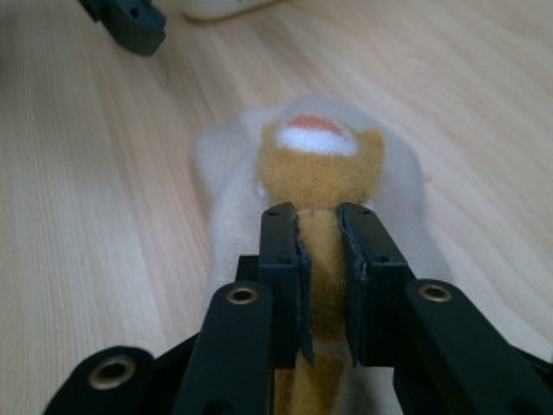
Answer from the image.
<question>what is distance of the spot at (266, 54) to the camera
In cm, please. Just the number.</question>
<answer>25.1</answer>
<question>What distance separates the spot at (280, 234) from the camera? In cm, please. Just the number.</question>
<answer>8.7</answer>
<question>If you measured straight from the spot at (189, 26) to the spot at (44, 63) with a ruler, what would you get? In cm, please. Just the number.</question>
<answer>10.4</answer>
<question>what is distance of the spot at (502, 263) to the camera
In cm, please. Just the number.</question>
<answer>17.3</answer>
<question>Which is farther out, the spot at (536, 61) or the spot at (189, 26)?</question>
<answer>spot at (189, 26)</answer>
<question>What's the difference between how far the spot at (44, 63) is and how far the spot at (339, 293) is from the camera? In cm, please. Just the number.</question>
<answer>17.3</answer>
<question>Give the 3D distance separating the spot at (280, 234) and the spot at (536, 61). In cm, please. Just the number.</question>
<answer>23.7</answer>
